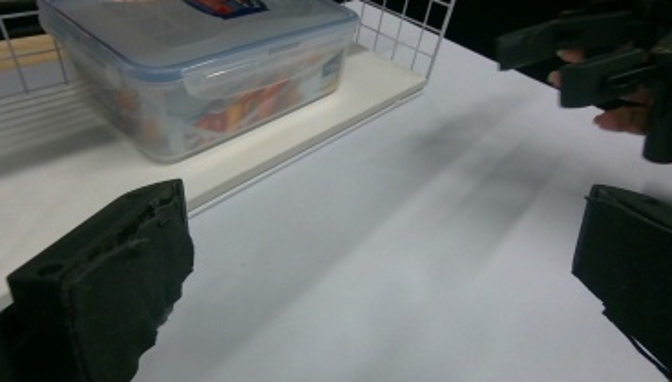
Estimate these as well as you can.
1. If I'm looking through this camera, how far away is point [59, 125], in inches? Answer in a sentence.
The distance between the lens and point [59, 125] is 10.5 inches.
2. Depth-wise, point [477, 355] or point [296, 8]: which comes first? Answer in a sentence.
Of point [477, 355] and point [296, 8], the shallower in depth is point [477, 355].
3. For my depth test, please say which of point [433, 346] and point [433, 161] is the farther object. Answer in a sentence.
In terms of distance to the camera, between point [433, 346] and point [433, 161] the larger belongs to point [433, 161].
